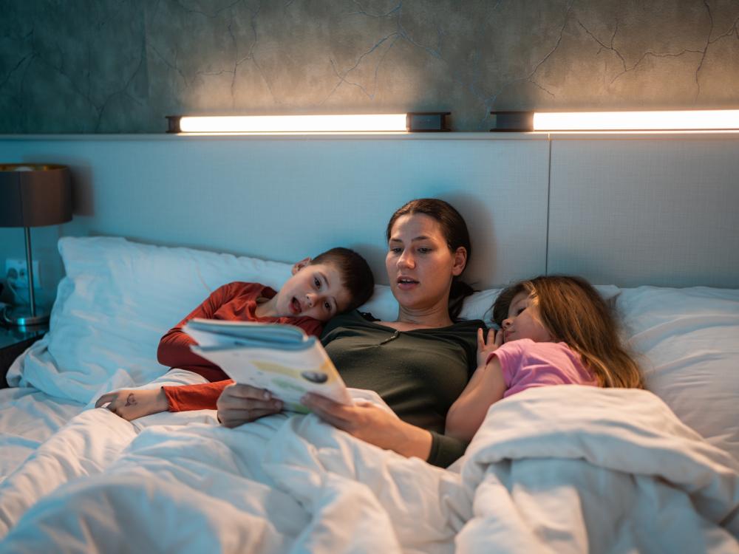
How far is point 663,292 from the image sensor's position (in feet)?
5.43

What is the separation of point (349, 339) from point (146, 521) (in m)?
0.75

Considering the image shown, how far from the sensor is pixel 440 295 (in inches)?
69.5

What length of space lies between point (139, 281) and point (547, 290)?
51.3 inches

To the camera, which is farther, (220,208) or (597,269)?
(220,208)

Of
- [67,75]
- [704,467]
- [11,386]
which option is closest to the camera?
[704,467]

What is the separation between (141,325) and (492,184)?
1.14m

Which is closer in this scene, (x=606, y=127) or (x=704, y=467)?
(x=704, y=467)

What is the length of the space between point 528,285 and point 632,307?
268 mm

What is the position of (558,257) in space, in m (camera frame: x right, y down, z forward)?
(0.51, -0.05, 1.82)

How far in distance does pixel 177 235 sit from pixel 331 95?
0.73 m

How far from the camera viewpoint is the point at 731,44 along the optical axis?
173cm

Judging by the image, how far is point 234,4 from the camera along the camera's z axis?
2.28 meters

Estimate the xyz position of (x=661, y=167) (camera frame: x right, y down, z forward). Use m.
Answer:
(0.74, -0.28, 1.71)

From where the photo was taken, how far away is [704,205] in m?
1.70

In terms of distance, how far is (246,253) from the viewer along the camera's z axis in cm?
225

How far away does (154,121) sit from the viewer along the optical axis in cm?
251

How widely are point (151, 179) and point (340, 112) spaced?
726 mm

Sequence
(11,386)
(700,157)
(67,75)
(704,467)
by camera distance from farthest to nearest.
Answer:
(67,75), (11,386), (700,157), (704,467)

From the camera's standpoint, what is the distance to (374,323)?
1.72m

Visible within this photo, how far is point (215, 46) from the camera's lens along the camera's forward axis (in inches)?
92.0

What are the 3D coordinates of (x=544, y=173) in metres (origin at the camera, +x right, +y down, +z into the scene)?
(0.47, -0.28, 1.81)

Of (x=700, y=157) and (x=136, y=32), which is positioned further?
(x=136, y=32)
